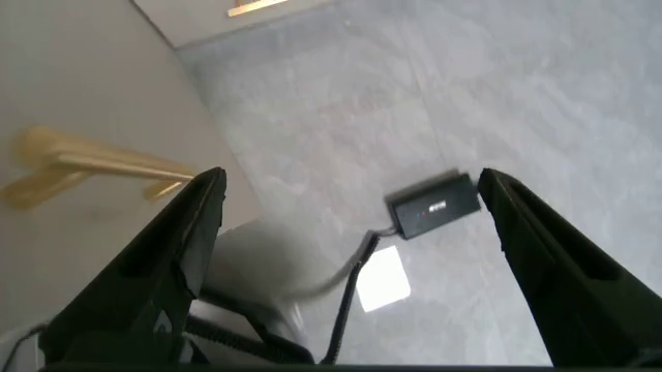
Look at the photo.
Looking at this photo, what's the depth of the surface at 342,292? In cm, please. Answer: I'd estimate 80.8cm.
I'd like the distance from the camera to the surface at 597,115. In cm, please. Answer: Estimated at 88.5cm.
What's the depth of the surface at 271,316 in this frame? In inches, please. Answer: It's 31.3in away.
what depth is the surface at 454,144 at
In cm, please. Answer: It's roughly 84.0cm from the lens.
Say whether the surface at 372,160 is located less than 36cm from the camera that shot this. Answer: No
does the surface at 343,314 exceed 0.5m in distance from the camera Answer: Yes
